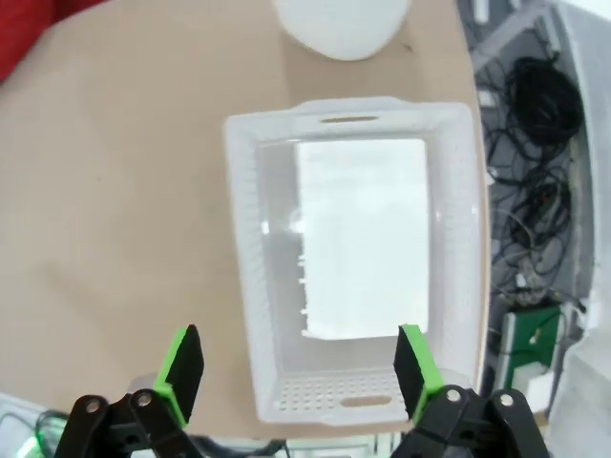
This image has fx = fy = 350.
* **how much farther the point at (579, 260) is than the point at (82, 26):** 81.7 cm.
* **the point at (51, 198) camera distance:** 36.8 cm.
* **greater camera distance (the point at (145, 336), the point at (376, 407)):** The point at (145, 336).
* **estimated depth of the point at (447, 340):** 35.0 cm.
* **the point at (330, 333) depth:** 36.9 cm.
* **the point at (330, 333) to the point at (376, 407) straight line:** 9.6 cm.
